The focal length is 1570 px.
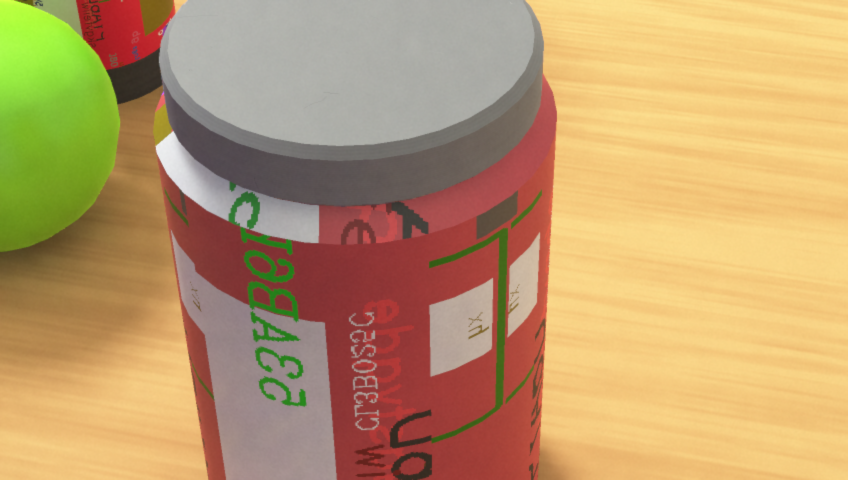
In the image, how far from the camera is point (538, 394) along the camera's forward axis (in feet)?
1.238

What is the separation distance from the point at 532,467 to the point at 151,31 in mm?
227

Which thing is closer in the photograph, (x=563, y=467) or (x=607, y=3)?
(x=563, y=467)

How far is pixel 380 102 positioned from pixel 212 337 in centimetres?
7.0

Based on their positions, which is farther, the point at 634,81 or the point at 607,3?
the point at 607,3

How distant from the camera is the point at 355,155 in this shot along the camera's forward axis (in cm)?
29.6

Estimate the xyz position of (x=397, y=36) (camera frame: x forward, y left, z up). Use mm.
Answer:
(324, 5, 42)

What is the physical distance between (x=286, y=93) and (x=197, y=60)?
2.2 cm

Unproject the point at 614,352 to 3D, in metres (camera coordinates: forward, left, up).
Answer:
(0.450, -0.055, -0.032)

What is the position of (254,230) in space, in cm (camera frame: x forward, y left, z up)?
(30.9, 3.3, 0.2)

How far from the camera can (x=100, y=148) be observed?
46.4cm

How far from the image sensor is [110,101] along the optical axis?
47.1 centimetres

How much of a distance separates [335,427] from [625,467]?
10.8 cm

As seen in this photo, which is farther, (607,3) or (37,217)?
(607,3)

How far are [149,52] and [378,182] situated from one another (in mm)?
260

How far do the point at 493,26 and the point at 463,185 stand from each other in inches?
1.46

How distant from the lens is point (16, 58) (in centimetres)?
44.6

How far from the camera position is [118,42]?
1.734ft

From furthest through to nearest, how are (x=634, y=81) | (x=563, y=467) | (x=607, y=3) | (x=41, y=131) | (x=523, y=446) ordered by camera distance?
(x=607, y=3)
(x=634, y=81)
(x=41, y=131)
(x=563, y=467)
(x=523, y=446)

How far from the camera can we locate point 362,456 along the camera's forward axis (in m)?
0.346

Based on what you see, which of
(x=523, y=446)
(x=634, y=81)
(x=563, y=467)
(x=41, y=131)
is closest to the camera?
(x=523, y=446)

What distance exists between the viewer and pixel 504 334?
1.118 ft

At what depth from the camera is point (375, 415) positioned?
338mm
